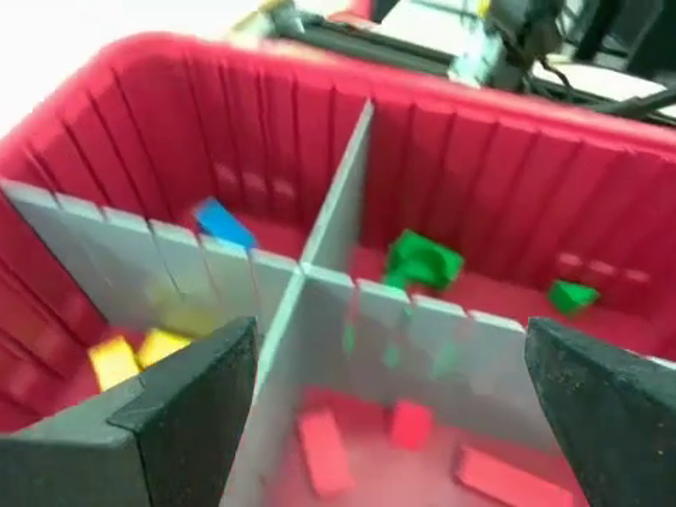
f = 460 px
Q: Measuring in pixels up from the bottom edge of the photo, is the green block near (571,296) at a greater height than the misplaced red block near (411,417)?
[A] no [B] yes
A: B
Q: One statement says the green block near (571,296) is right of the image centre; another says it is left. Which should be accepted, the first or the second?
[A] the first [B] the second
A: A
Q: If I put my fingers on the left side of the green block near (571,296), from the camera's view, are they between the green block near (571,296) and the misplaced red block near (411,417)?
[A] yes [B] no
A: A
